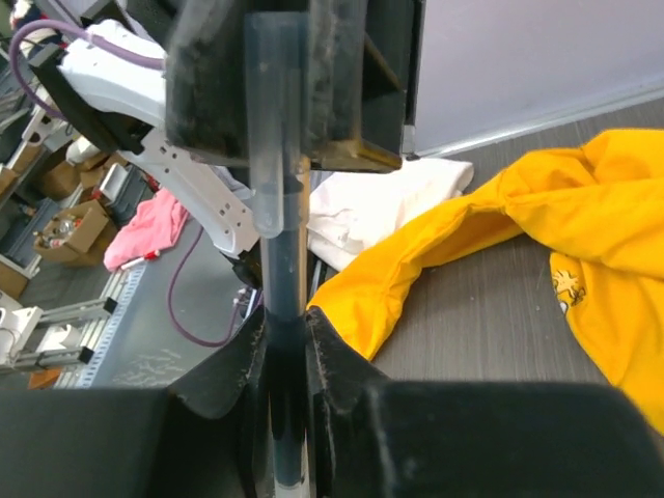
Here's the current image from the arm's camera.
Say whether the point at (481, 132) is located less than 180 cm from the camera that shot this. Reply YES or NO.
YES.
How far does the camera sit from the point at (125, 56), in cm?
34.2 cm or so.
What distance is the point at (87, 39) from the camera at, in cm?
The depth is 35.5 cm.
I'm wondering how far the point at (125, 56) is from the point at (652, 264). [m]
approx 0.484 m
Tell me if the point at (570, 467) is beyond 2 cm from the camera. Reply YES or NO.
YES.
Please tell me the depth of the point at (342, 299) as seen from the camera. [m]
The camera is 0.618 m from the point at (342, 299).
